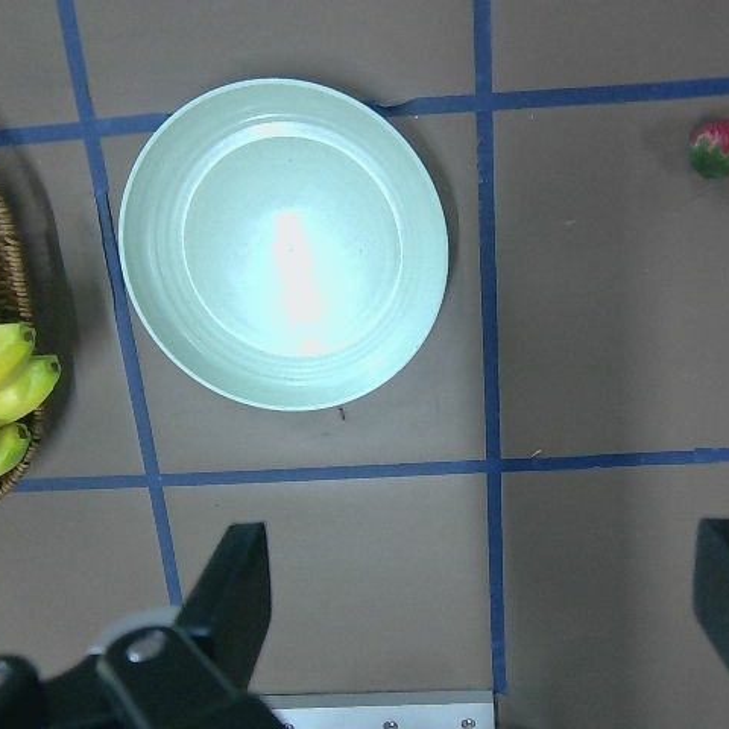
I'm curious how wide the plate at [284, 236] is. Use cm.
19.6
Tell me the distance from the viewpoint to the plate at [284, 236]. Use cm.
43.9
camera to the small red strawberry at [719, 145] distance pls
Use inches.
15.6
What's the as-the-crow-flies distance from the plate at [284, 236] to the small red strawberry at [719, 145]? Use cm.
25.8
